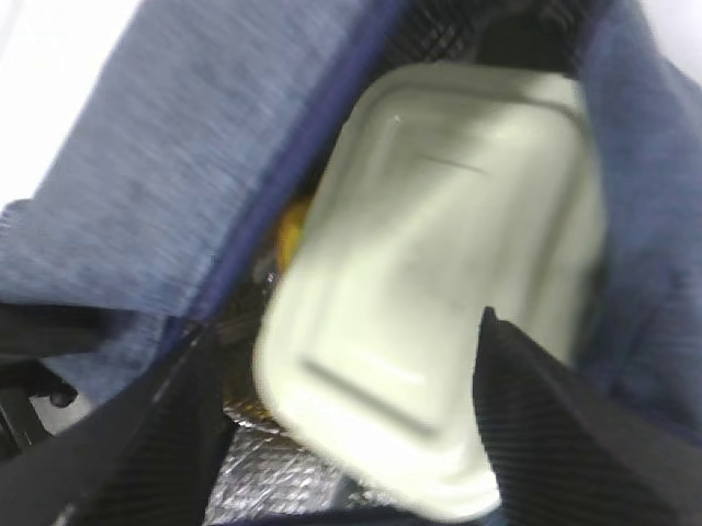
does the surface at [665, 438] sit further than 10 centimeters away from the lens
No.
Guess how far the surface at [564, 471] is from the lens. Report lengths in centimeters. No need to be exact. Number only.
8
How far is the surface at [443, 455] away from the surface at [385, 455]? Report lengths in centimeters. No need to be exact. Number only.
2
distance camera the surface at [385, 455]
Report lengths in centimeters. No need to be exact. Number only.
18
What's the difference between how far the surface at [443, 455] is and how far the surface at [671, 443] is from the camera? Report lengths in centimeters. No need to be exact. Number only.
10
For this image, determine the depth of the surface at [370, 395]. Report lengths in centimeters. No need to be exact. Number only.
19
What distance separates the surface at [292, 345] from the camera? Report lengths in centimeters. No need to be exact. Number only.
20
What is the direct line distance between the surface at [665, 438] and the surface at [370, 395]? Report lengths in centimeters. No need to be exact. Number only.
12
